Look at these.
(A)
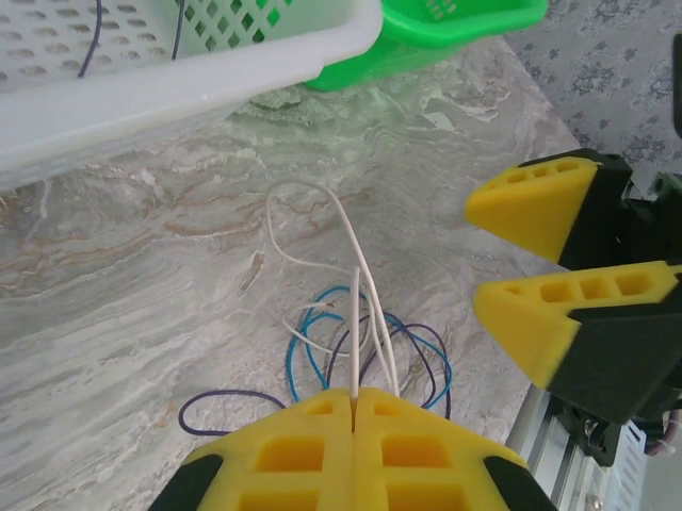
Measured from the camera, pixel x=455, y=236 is 33 centimeters away.
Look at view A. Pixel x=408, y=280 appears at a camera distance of 28 centimeters.
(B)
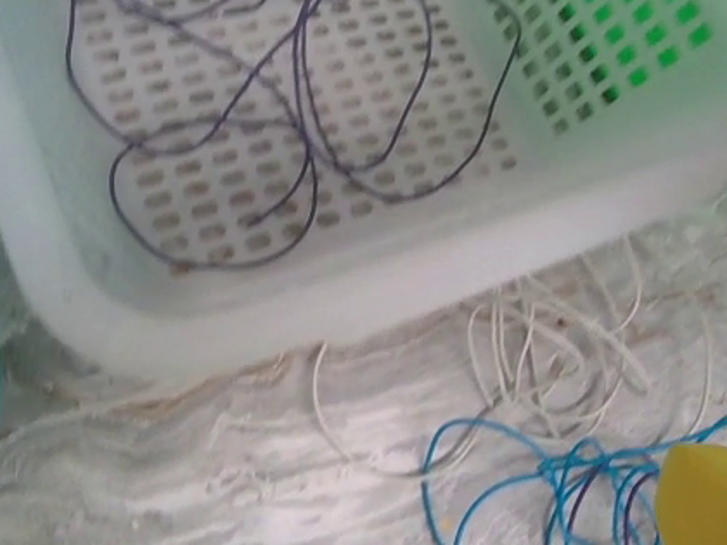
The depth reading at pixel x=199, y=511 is 24 centimeters.
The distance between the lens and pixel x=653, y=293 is 33 centimeters.
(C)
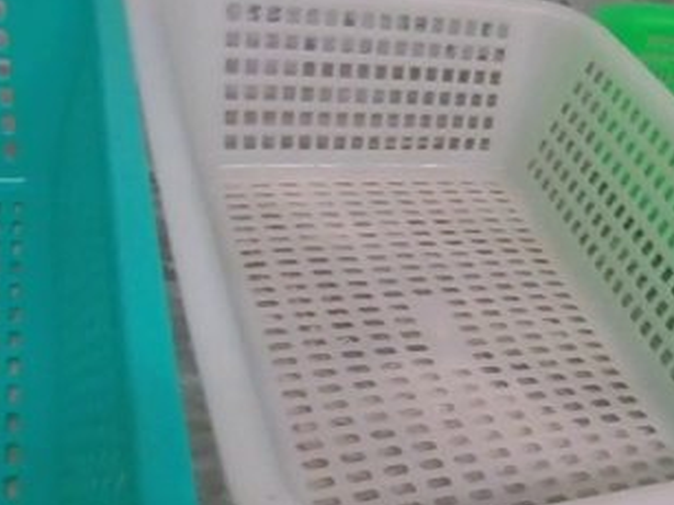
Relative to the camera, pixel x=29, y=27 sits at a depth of 43 centimeters.
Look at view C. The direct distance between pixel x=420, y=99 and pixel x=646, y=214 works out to 15 centimeters.
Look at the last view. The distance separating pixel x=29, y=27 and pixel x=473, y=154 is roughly 25 centimeters.
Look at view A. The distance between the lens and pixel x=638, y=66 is 51 centimeters.
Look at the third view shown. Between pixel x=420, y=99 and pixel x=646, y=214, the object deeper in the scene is pixel x=420, y=99.
